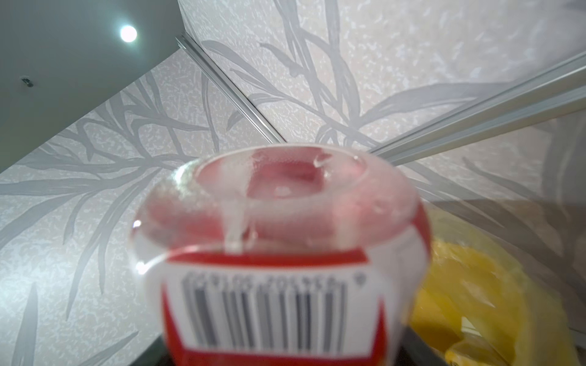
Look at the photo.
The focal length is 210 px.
Prompt: what's the real distance the point at (x=325, y=58) to the point at (x=90, y=12)
Response: 479 mm.

Prompt: farther from camera: the point at (x=325, y=58) or the point at (x=56, y=33)?
Response: The point at (x=56, y=33).

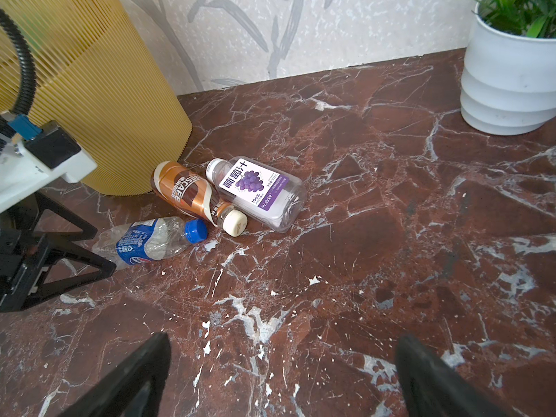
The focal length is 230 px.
Prompt: what's the real distance the point at (x=541, y=107) to the point at (x=88, y=306)
Response: 614 mm.

Prompt: farther from camera: the point at (x=125, y=399) or the point at (x=151, y=142)?
Response: The point at (x=151, y=142).

